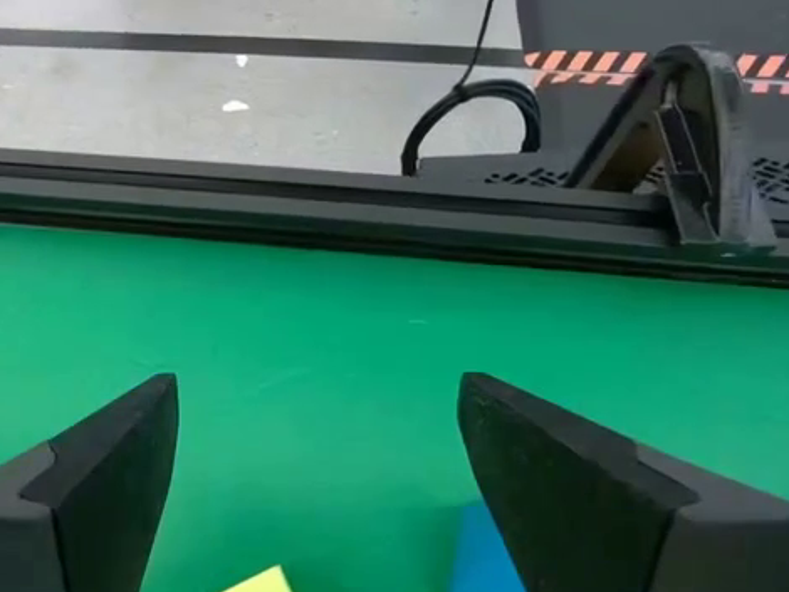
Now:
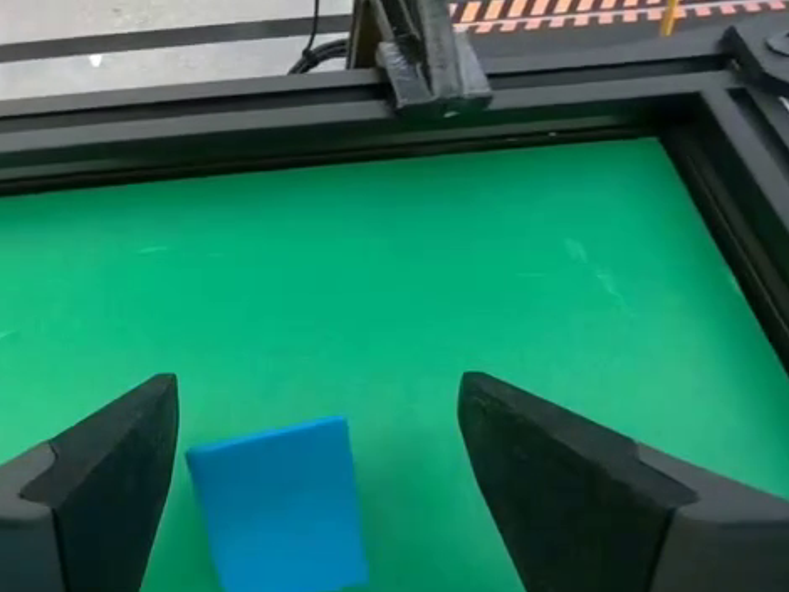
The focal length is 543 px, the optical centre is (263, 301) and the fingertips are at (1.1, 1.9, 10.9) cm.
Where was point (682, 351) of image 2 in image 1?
out of view
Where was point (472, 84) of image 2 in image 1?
[759, 235]
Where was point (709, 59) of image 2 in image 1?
out of view
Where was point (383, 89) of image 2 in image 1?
[657, 219]
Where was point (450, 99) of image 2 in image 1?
[734, 245]
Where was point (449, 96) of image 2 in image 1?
[734, 242]
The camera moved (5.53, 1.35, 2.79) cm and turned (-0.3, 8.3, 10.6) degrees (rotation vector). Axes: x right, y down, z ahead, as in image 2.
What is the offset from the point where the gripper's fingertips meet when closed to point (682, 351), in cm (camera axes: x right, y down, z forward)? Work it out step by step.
In image 1: out of view, so can't triangulate
Depth ≈ 13.2 cm
Right of the camera = (x - centre x) * depth / focal length = (682 - 263) * 13.2 / 543 = 10.2 cm
Down from the camera = (y - centre y) * depth / focal length = (351 - 301) * 13.2 / 543 = 1.2 cm
Offset = (right, down, depth) - fingertips = (10.2, 1.2, 13.2) - (1.1, 1.9, 10.9) = (9.1, -0.7, 2.3) cm
Between the fingers? no
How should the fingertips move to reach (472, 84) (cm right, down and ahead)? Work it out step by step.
In image 1: (759, 235)
Lens distortion: small
With the camera's turn undone = (759, 235) rotated by (0.3, -8.3, -10.6) degrees = (614, 165)
Parallax in x = 614 - 472 = 142 px
Pixels from centre = 614 - 263 = 351 px
Depth = (focal length * move right - pixels from centre * move ahead) / parallax = (543 * 5.53 - 351 * 2.79) / 142 = (3002.79 - 979.29) / 142 = 2023.5 / 142 = 14.2 cm
Right of the camera = (x - centre x) * depth / focal length = (472 - 263) * 14.2 / 543 = 5.5 cm
Down from the camera = (y - centre y) * depth / focal length = (84 - 301) * 14.2 / 543 = -5.7 cm
Offset = (right, down, depth) - fingertips = (5.5, -5.7, 14.2) - (1.1, 1.9, 10.9) = (4.4, -7.6, 3.3) cm
Between the fingers? no
